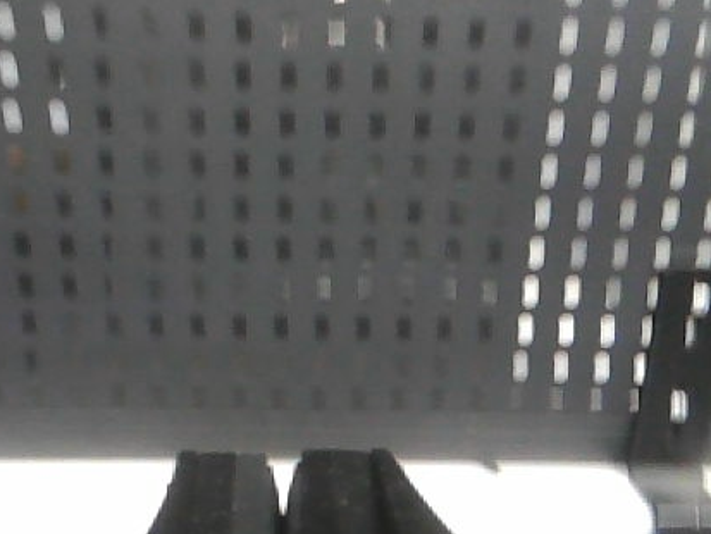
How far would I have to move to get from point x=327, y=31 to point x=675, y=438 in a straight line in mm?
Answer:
Roughly 215 mm
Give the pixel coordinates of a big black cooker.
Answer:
The camera can't see the big black cooker from here.
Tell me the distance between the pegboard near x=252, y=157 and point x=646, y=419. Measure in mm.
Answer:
Roughly 191 mm
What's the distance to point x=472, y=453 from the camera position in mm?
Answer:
Roughly 360 mm
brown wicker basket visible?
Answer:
No
